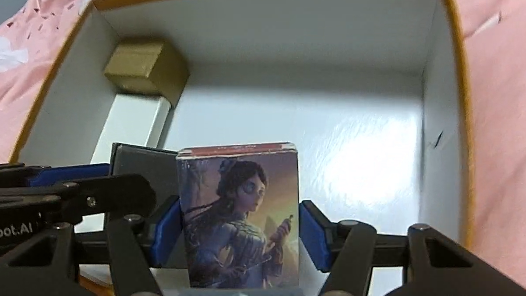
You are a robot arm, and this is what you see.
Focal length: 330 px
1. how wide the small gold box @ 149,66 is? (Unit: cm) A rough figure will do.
approx. 5 centimeters
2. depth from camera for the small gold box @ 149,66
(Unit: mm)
approx. 284 millimeters
